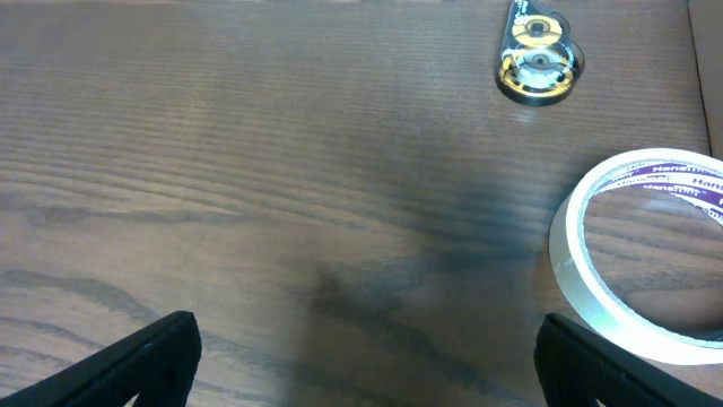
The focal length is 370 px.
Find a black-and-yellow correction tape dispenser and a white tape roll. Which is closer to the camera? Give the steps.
Black-and-yellow correction tape dispenser: at (543, 62), depth ~ 21.1 cm
White tape roll: at (681, 173), depth ~ 16.8 cm
Comparison: 16.8 < 21.1
Closer to the camera: white tape roll
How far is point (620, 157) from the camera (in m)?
0.166
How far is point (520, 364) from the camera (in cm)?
15.8
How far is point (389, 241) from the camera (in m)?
0.190
